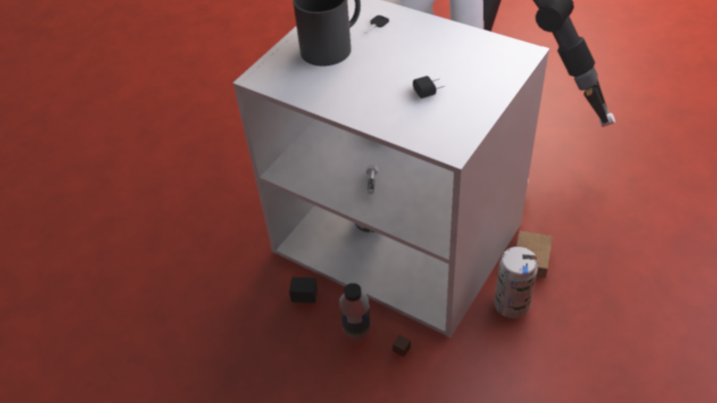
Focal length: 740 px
the mug at 327,27 depth (cm):
113
the plug at 426,86 vs the bolt at 371,174 closest:
plug
further back: the surface at 385,60 or the surface at 400,271:
surface at 400,271
